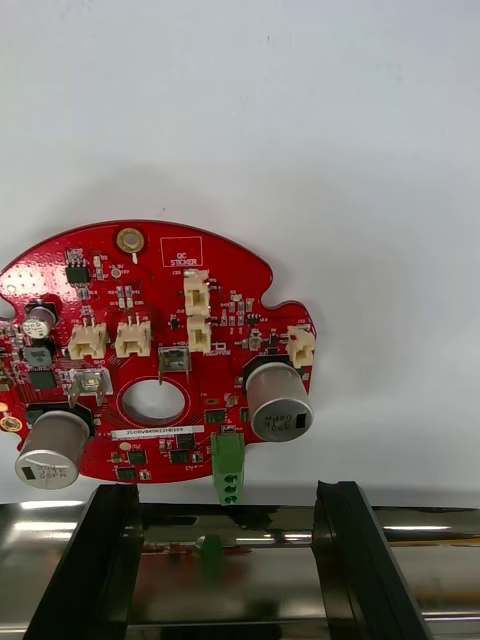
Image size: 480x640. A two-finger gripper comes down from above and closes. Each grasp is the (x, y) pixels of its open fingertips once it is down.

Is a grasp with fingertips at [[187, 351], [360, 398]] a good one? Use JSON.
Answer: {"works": true}

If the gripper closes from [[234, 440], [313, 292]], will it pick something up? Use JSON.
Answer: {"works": true}

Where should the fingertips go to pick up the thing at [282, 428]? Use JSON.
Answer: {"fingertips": [[219, 354], [338, 394]]}

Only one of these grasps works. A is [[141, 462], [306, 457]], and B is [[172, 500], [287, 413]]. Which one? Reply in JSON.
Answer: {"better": "A", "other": "blocked"}

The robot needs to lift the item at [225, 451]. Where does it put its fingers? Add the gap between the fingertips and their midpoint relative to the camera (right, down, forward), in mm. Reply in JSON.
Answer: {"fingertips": [[175, 463], [274, 459]], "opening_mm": 31, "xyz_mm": [-2, 48, 124]}

